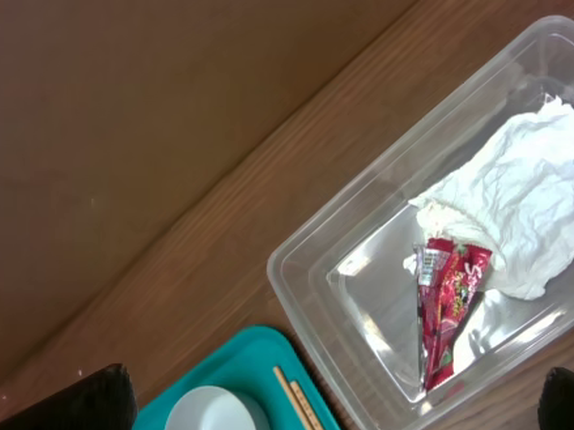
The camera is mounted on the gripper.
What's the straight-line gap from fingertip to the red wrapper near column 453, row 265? Distance is 29 centimetres.
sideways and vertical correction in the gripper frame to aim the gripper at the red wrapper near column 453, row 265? Go 10 centimetres right and 11 centimetres down.
